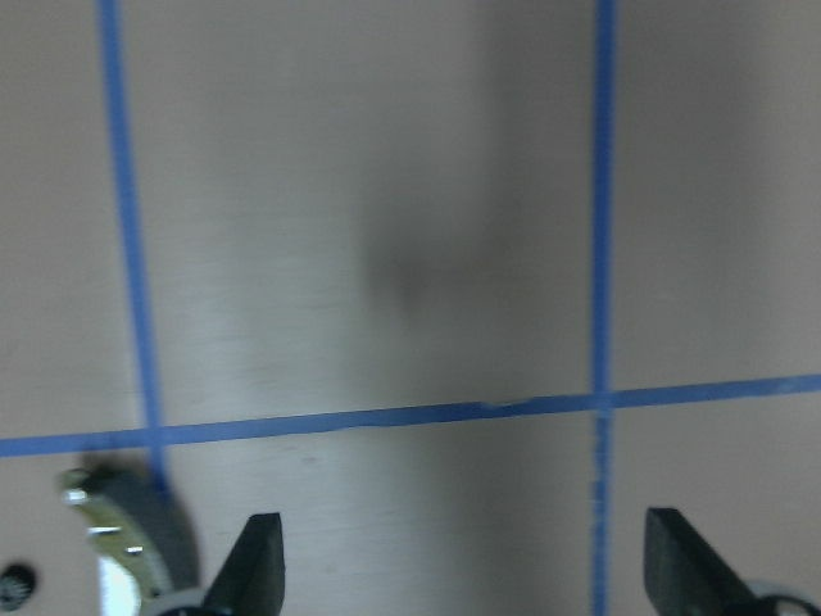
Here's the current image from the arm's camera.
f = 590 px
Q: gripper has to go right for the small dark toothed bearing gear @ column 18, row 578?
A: no
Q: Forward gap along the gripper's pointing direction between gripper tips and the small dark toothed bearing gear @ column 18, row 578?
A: 14.8 cm
